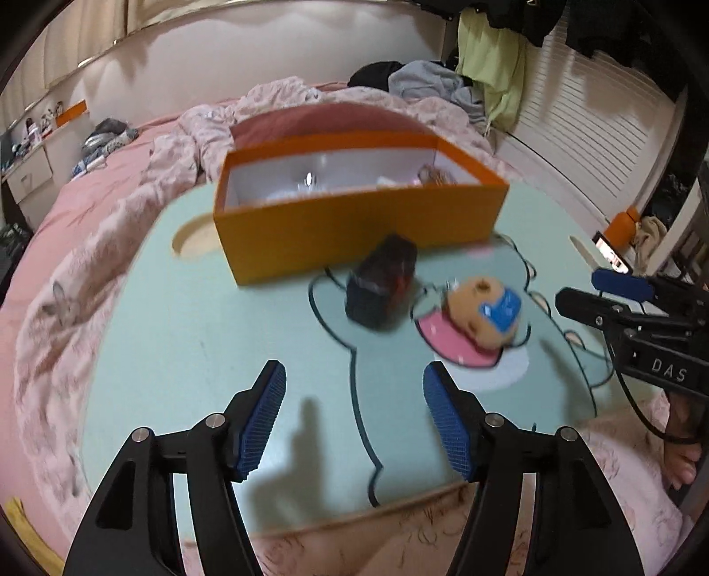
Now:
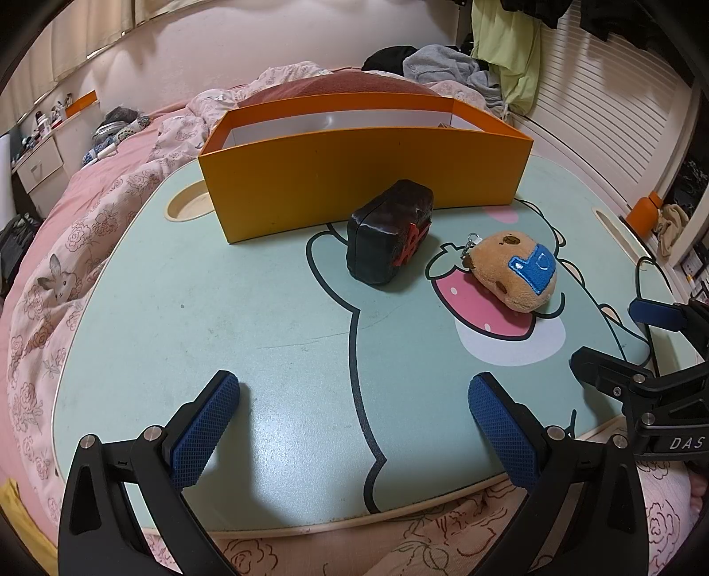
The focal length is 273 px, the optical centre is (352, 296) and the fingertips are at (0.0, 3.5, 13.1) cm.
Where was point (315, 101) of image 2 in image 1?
[309, 142]
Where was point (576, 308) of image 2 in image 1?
[541, 336]
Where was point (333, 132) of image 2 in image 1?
[332, 197]
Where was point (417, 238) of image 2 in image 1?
[404, 286]
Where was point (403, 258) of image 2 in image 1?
[392, 306]
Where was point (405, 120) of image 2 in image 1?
[393, 162]
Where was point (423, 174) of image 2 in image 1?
[410, 222]
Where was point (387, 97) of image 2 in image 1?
[376, 138]
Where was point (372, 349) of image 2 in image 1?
[369, 381]
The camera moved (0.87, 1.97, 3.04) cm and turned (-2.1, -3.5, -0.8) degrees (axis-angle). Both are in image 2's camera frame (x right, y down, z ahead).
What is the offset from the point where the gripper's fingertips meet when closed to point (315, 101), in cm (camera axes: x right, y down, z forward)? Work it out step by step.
Match in image 1: (309, 142)
Lens distortion: too large to triangulate
Depth by eye: about 20.7 cm
Right of the camera: about -3.5 cm
Down from the camera: about -18.4 cm
From the fingertips = (right, down, depth) - fingertips = (-3.5, -18.4, 20.7) - (0.0, 3.5, 13.1) = (-3.5, -21.9, 7.6) cm
Would the fingertips close on that exact spot? no
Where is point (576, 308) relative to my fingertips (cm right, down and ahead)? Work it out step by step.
Match in image 1: (541, 336)
Lens distortion: too large to triangulate
Depth by eye: about 13.8 cm
Right of the camera: about 15.1 cm
Down from the camera: about 0.8 cm
From the fingertips = (right, down, depth) - fingertips = (15.1, 0.8, 13.8) - (0.0, 3.5, 13.1) = (15.1, -2.7, 0.7) cm
Would the fingertips close on that exact spot? no
